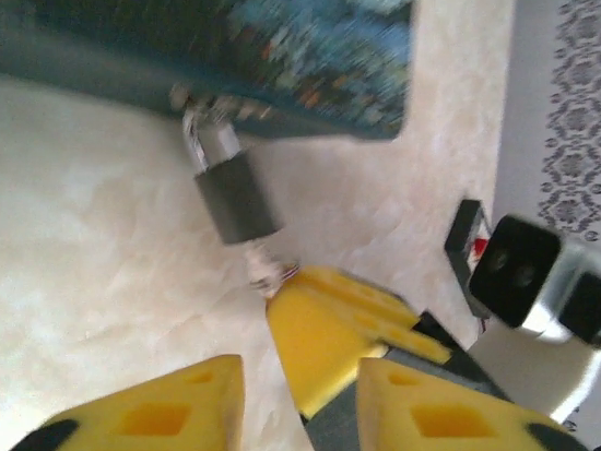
(1) camera to pixel (451, 308) distance pls
Solution: 18.2 inches
(2) camera to pixel (9, 235) distance pls
Solution: 5.7 inches
(3) camera to pixel (417, 101) distance pls
Solution: 14.2 inches
(4) camera to pixel (597, 145) distance pls
Solution: 21.1 inches
